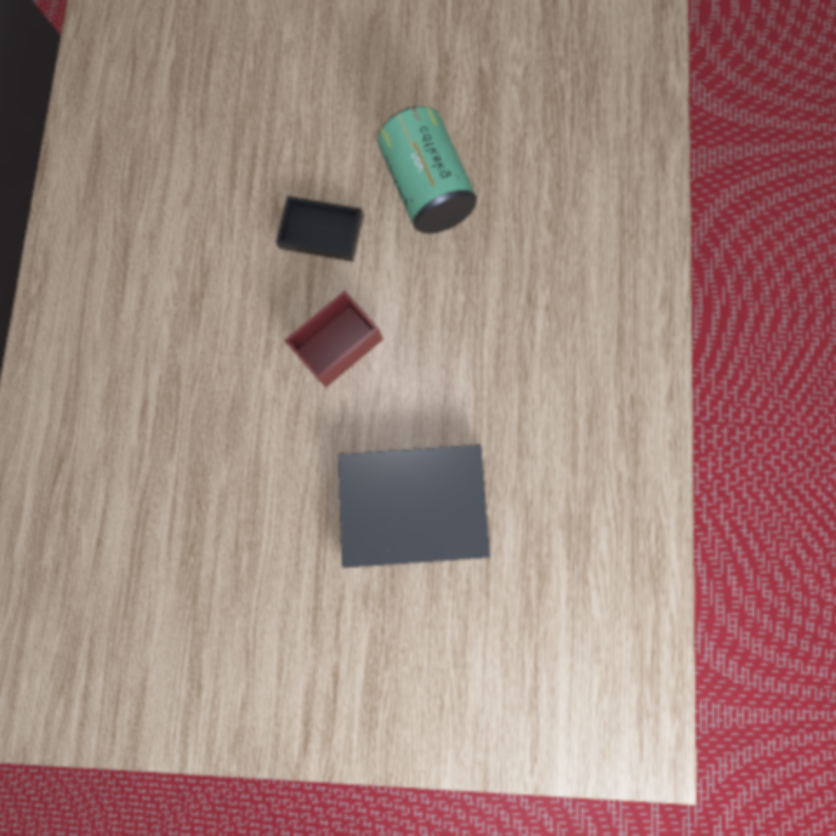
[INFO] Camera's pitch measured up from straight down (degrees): 10 degrees
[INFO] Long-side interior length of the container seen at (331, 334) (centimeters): 7cm
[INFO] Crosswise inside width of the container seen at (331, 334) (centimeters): 5cm
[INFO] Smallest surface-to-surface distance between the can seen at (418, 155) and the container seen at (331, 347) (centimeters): 10cm
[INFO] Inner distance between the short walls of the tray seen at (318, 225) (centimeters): 8cm
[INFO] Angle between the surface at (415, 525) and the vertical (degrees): 90 degrees
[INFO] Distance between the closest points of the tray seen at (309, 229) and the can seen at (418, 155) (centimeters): 4cm
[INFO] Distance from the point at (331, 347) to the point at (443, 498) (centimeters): 20cm
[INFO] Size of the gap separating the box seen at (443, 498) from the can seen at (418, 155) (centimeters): 23cm
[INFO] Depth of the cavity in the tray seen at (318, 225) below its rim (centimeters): 1cm
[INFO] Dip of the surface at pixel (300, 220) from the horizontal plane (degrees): 1 degree
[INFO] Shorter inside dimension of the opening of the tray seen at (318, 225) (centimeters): 5cm
